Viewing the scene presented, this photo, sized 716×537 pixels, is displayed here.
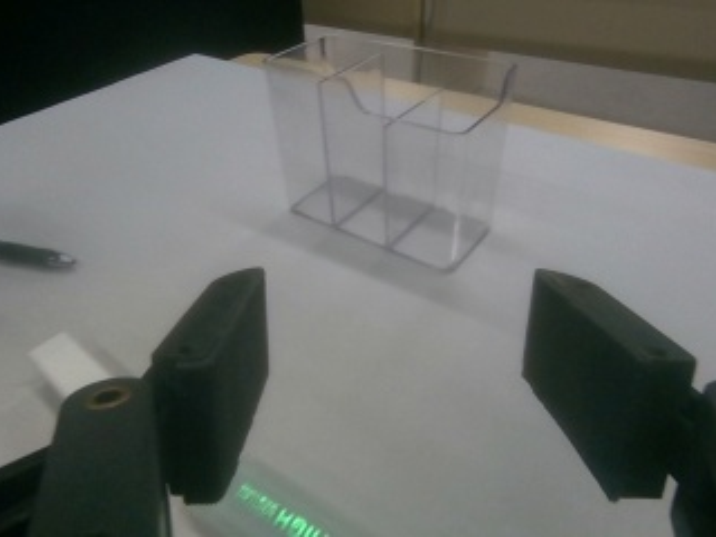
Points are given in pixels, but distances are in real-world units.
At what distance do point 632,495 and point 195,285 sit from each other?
255 mm

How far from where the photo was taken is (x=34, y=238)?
32.8 cm

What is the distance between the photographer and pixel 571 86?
2.266 metres

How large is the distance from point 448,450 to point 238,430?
143 millimetres

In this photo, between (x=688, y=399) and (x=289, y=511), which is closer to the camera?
(x=688, y=399)

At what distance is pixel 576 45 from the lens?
1554mm

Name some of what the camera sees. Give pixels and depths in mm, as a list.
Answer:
- marker (283, 506): 172 mm

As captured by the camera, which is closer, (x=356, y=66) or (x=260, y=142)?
(x=356, y=66)

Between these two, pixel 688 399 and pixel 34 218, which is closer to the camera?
pixel 688 399

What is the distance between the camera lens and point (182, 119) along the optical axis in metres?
0.468

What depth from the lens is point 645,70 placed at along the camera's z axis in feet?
4.850

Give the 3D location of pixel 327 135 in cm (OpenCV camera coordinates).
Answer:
(-1.7, -7.5, 27.5)

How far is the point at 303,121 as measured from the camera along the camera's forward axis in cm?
28.2

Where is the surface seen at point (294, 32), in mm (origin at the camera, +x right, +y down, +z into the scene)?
(-192, -712, 1460)

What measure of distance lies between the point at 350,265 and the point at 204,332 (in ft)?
0.719

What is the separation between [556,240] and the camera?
302 mm

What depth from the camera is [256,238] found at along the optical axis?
12.51 inches

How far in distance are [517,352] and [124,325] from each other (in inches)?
8.15
